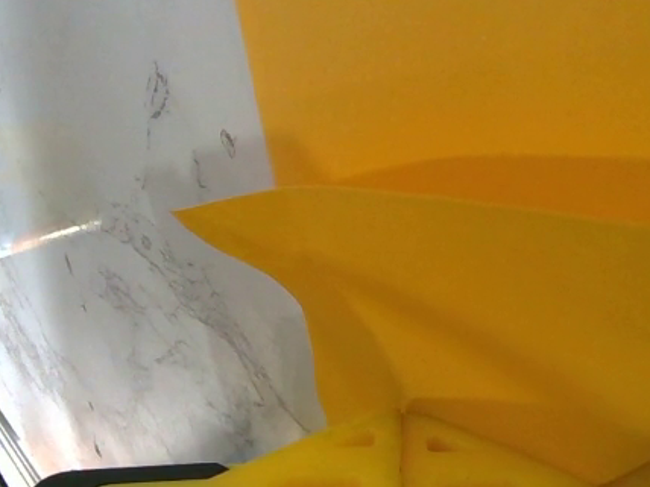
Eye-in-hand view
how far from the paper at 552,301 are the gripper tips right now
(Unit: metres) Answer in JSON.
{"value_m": 0.042}
